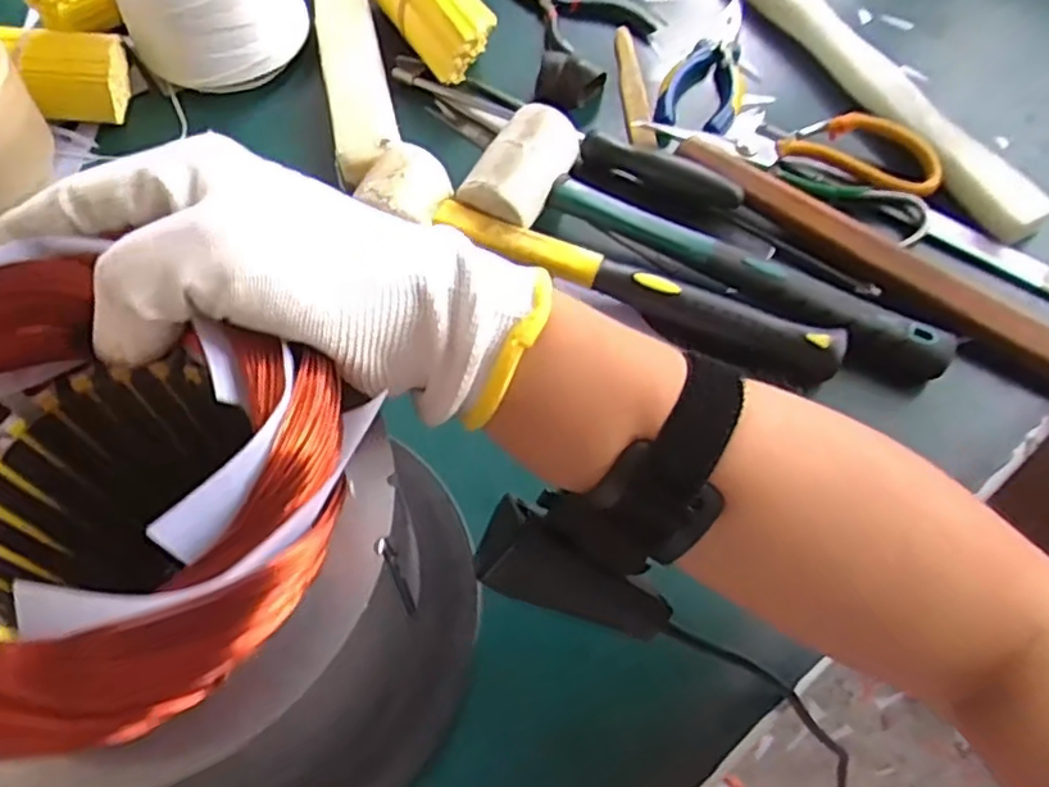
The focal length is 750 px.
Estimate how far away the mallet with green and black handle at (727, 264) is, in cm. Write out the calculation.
Edge pixels: (548, 201), (947, 367)
Actual size ~ 24.5 cm
Size in the image = sqrt((947 - 548)**2 + (367 - 201)**2) = 432 px
Depth = focal length * actual size / size in the image = 750 * 24.5 / 432 = 42.5 cm
